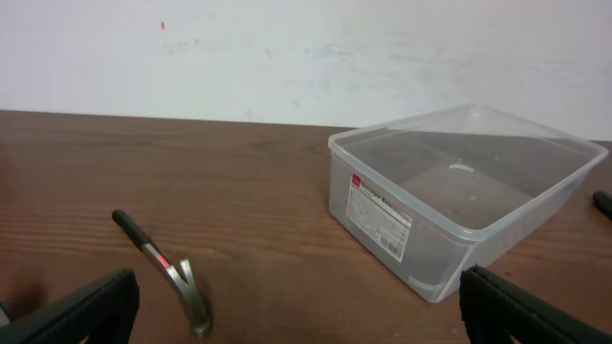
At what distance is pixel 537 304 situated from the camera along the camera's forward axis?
0.07m

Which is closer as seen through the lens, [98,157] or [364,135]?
[364,135]

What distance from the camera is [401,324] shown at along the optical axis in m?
0.27

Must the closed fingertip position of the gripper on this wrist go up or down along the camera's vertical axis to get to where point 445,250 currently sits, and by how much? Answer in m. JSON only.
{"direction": "down", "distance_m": 0.028}

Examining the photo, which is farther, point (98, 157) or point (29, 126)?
point (29, 126)

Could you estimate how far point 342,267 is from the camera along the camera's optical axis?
1.047ft

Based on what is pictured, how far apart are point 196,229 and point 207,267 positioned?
58 millimetres

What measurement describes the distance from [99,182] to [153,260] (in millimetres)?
200

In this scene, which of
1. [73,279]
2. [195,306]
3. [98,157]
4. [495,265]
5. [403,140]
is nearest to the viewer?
[195,306]

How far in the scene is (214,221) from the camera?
0.36m

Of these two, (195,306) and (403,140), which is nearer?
(195,306)

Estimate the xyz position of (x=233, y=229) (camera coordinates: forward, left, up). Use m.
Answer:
(0.353, 0.085, -0.065)

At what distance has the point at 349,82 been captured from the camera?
55.8 centimetres

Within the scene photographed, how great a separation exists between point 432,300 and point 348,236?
11.0 centimetres

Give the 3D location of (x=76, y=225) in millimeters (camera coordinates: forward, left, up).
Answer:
(339, 255, -58)

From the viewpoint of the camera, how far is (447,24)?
51.1 cm

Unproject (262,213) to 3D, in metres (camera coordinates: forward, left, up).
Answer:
(0.382, 0.056, -0.050)

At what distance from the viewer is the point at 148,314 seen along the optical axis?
0.26m

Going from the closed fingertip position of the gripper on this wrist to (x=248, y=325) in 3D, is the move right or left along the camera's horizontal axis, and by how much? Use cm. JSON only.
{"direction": "left", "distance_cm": 4.9}

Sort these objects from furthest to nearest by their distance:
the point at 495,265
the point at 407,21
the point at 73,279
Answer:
1. the point at 407,21
2. the point at 495,265
3. the point at 73,279

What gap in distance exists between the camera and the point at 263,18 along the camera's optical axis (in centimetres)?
49.6

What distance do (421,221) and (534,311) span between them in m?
0.19

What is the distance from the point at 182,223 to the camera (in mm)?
355

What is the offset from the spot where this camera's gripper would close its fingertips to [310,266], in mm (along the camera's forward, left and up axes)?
(222, -3, -62)

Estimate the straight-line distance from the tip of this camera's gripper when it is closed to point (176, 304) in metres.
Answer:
0.22

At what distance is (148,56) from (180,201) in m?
0.29
